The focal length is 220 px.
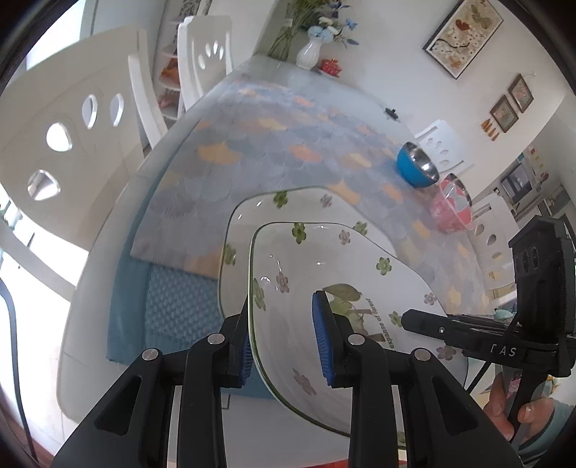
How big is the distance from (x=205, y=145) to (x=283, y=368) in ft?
0.932

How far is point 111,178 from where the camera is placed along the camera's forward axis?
257 millimetres

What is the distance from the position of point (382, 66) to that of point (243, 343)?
122.0 centimetres

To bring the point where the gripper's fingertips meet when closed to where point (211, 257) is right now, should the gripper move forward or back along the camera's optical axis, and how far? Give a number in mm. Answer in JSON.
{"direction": "forward", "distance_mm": 69}

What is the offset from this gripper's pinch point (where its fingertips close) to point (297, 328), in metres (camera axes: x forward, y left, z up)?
(-0.004, -0.008, -0.019)

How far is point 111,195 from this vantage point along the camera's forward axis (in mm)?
264

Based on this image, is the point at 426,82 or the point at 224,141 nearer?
the point at 224,141

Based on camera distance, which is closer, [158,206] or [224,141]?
[158,206]

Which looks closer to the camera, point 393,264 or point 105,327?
point 105,327

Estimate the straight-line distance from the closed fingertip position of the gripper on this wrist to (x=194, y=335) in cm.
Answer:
9.2

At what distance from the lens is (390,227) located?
331 mm

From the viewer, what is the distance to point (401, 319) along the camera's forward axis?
163 mm

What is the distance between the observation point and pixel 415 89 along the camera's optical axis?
0.814m

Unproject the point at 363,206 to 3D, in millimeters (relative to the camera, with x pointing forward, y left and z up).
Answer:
(328, -121, 53)

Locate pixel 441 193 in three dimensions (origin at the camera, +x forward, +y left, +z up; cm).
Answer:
(38.5, -33.6, 10.1)

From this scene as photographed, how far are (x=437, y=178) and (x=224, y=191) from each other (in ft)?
1.585

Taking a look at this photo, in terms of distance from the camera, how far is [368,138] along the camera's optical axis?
512 millimetres

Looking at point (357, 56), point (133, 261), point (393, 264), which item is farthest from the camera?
point (357, 56)

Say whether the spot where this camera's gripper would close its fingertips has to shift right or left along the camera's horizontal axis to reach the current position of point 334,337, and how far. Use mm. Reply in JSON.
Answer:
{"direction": "right", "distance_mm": 20}

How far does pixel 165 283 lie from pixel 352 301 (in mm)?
159

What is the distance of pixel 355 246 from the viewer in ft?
0.655

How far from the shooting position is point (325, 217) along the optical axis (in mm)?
231

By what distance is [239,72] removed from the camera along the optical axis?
1.596 feet

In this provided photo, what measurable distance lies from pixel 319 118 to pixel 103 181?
458 millimetres

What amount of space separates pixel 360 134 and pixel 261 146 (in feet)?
1.054

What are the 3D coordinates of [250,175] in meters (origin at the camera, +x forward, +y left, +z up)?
(0.273, 0.045, 0.083)

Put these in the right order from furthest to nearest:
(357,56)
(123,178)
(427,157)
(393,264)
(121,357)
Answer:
(357,56), (427,157), (123,178), (393,264), (121,357)
